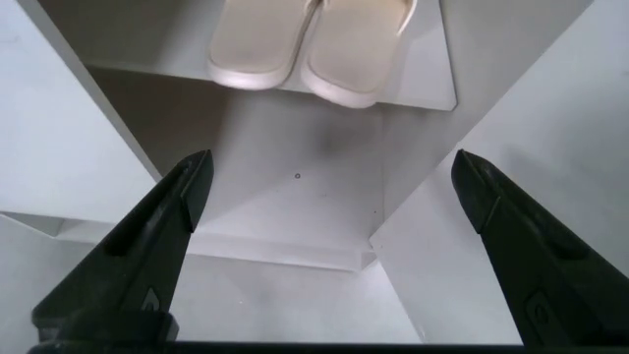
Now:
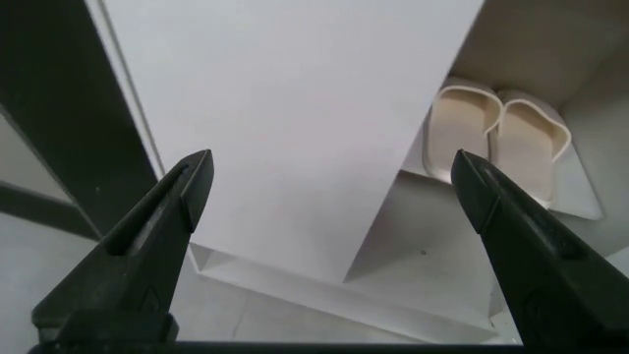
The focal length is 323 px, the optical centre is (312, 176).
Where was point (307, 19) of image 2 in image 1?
out of view
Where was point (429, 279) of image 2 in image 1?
[305, 210]
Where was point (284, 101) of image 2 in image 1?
out of view
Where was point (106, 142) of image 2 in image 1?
out of view
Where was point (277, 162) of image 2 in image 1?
out of view
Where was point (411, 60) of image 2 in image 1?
out of view
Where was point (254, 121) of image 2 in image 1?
out of view
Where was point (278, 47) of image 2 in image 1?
out of view
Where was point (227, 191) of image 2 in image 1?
out of view
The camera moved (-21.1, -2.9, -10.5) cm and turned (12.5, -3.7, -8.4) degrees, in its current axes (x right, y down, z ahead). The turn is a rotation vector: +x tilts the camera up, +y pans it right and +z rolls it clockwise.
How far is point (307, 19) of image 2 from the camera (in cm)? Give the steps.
In image 1: out of view, so can't triangulate
Depth ≈ 22.2 cm
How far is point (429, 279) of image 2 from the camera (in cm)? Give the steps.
In image 1: (305, 210)
Lens distortion: small
Without the rotation = (305, 210) rotated by (-12.5, 3.7, 8.4) degrees = (316, 284)
Disparity in x = 316 − 429 = -113 px
Pixels from centre = 316 − 312 = 4 px
Depth = (focal length × move right − pixels from centre × move ahead) / disparity = (323 × (-21.1) − 4 × (-10.5)) / (-113) = (-6815.3 − (-42)) / (-113) = -6773.3 / (-113) = 59.9 cm
